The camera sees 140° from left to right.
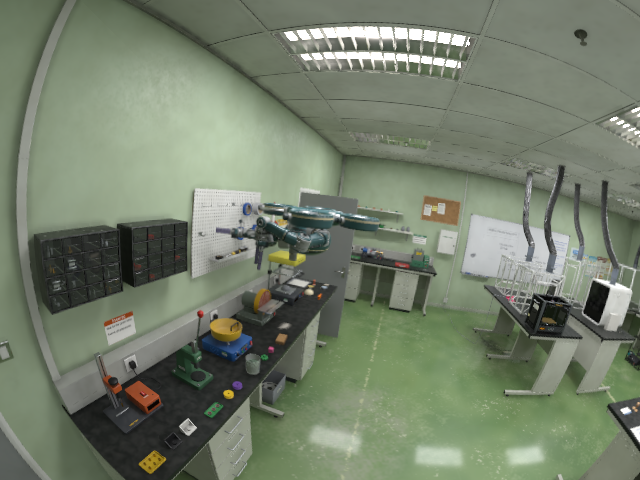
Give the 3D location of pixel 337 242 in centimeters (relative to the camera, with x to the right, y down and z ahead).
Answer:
(23.0, 3.3, 343.0)

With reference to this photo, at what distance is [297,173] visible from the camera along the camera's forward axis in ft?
10.58

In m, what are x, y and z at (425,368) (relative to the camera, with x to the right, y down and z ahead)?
(1.377, 1.677, 2.945)

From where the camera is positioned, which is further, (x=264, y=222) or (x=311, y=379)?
(x=311, y=379)

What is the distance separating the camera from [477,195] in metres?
4.61

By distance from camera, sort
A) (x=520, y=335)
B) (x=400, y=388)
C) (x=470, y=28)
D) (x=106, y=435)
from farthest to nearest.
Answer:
(x=520, y=335), (x=400, y=388), (x=470, y=28), (x=106, y=435)

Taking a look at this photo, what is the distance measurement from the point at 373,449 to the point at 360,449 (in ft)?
0.37

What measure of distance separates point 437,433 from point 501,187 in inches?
185.00

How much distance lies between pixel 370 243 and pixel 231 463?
4.72 meters

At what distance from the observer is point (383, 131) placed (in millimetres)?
3122

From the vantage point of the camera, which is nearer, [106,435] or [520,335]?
[106,435]

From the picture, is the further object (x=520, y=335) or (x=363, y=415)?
(x=520, y=335)

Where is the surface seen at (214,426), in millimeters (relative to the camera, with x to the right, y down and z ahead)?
(-492, 869, 935)

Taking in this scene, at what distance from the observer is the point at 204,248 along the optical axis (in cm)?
175.7

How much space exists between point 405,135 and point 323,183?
168.7 cm

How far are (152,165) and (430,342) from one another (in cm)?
412.5

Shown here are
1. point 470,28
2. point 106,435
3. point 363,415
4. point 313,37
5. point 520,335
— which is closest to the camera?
point 106,435

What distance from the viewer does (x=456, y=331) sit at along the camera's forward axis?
4.02 metres

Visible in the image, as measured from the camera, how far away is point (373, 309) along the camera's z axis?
4793mm

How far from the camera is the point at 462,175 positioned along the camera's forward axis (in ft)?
15.26

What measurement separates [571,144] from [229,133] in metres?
3.18

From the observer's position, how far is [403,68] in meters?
1.48

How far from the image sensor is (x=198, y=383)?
116.8 centimetres
